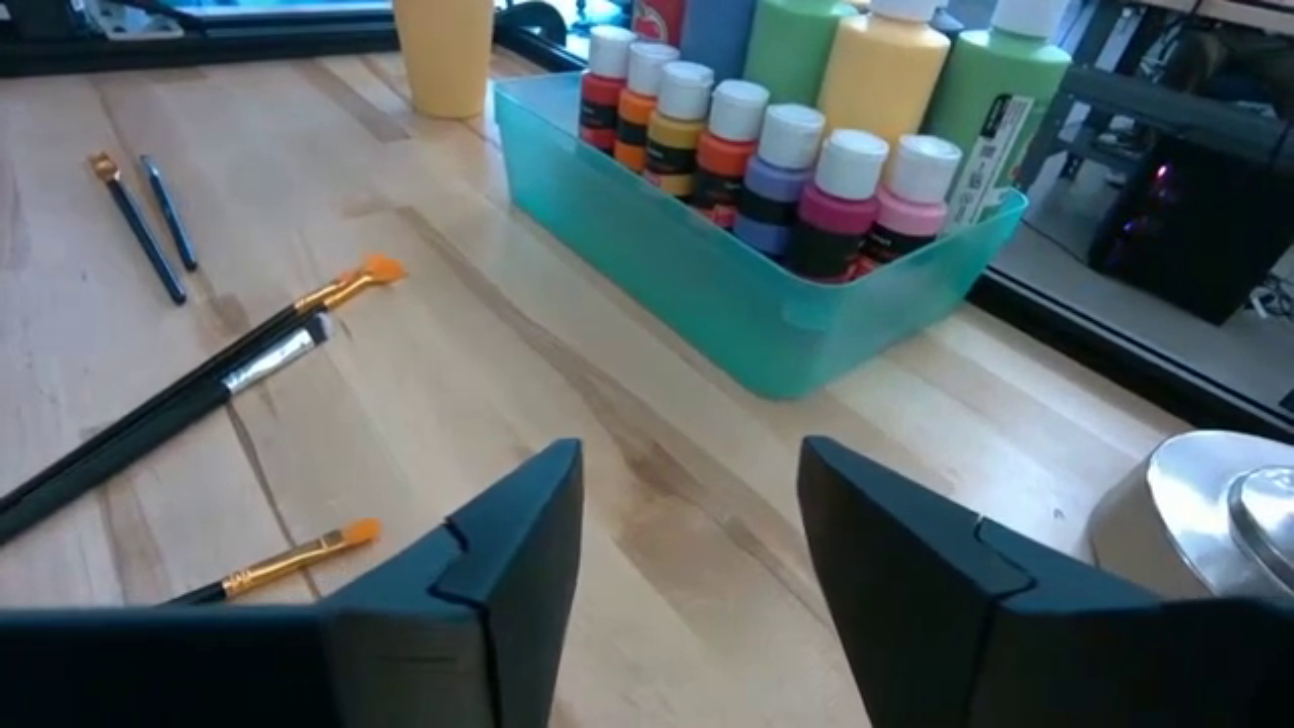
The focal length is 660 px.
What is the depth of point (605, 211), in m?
0.33
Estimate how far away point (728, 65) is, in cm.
34.4
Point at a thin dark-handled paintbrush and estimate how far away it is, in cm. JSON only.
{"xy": [360, 532], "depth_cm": 21.5}
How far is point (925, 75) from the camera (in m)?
0.28
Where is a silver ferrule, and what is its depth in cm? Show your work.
Position in the image: (294, 346)
Edges: (225, 387), (310, 336)
Span in pixels = √((310 - 225)² + (387 - 336)²) = 99 px
Real span ≈ 3.9 cm
Distance from the camera = focal length · real span / span in pixels = 660 · 3.9 / 99 = 26.0 cm
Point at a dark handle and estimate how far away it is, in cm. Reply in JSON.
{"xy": [83, 476], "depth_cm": 21.6}
